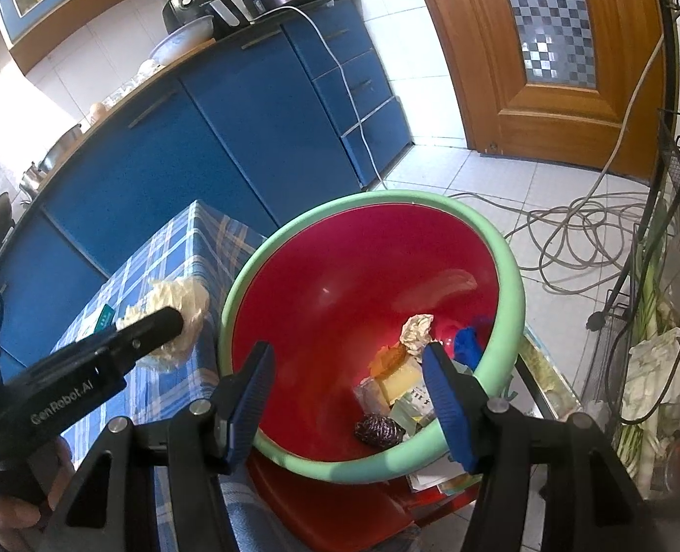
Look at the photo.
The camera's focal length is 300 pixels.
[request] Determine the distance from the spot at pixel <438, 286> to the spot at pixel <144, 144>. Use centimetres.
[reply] about 71.0 centimetres
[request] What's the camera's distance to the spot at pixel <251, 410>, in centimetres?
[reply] about 8.6 centimetres
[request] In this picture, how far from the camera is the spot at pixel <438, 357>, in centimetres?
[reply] about 10.0 centimetres
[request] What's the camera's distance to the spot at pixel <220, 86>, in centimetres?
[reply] about 64.5 centimetres
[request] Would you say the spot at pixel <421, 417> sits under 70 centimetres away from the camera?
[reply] yep
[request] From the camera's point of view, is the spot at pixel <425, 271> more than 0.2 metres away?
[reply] yep
